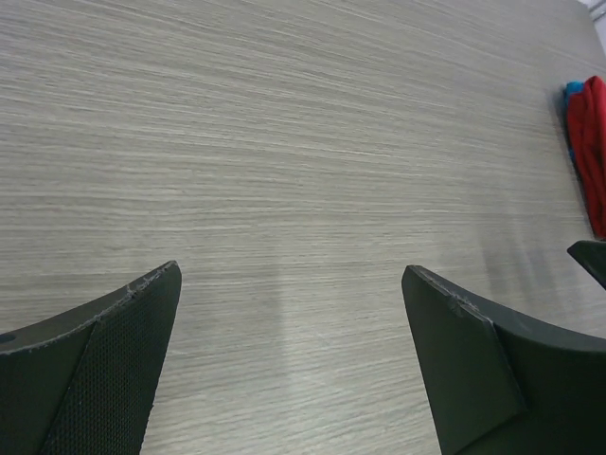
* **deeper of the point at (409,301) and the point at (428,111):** The point at (428,111).
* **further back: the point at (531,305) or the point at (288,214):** The point at (531,305).
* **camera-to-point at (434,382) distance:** 11.9 cm.
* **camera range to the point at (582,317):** 39.5 cm.
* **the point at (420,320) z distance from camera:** 13.2 cm.
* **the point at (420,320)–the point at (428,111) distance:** 30.5 cm.
